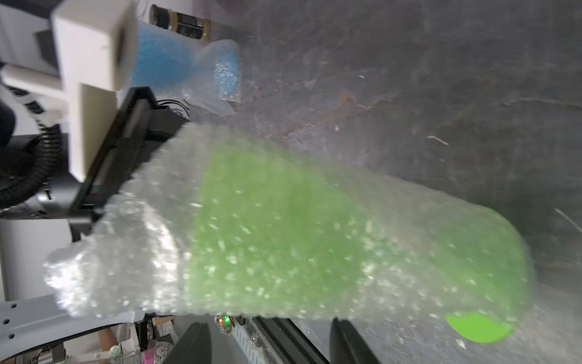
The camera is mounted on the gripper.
Point (x=218, y=354) lies at roughly 22.8 in from the camera.
The straight-line distance between point (x=511, y=90) and point (x=107, y=149) is 9.8 in.
As the crow flies, point (x=218, y=354) to point (x=510, y=249) is 22.9 in.
Seen from the camera, point (x=107, y=149) lies at a depth of 6.0 in.
Between point (x=93, y=16) and point (x=511, y=90), the greater distance from the camera belongs to point (x=511, y=90).
